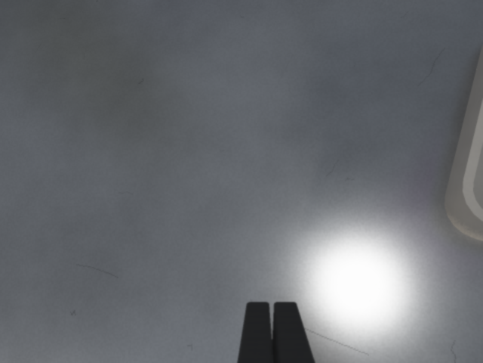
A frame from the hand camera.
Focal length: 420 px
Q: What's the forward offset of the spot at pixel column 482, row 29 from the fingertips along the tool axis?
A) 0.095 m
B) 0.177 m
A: A) 0.095 m
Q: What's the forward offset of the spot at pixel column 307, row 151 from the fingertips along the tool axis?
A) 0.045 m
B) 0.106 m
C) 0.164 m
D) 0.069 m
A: D) 0.069 m
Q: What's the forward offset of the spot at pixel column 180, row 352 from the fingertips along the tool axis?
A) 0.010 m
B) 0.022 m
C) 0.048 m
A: B) 0.022 m
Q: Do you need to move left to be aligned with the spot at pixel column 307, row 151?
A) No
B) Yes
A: A) No
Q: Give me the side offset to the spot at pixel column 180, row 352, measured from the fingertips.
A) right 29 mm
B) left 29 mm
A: B) left 29 mm
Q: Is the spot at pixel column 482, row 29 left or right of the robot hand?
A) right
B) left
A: A) right
